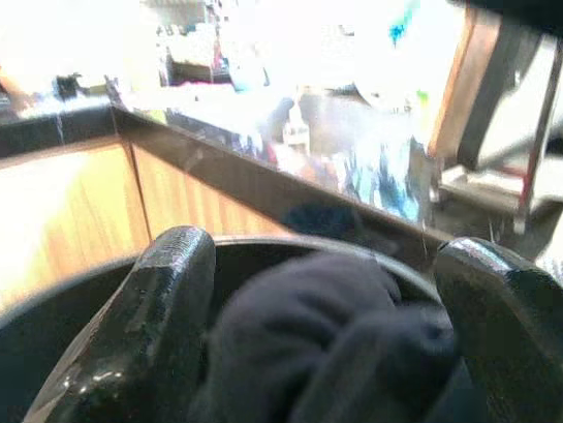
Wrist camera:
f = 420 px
[INFO] which nearer the point at 485,373 vs the point at 92,230: the point at 485,373
[INFO] more remote of the point at 543,305 and the point at 97,217: the point at 97,217
[INFO] sensor-to-point at 555,398 distance: 6.0 centimeters
[INFO] line length the point at 485,373 to the point at 555,398: 2.0 centimeters
[INFO] the point at 430,188 distance to camera: 56.1 centimeters
[INFO] camera depth of the point at 207,144: 85.8 centimeters
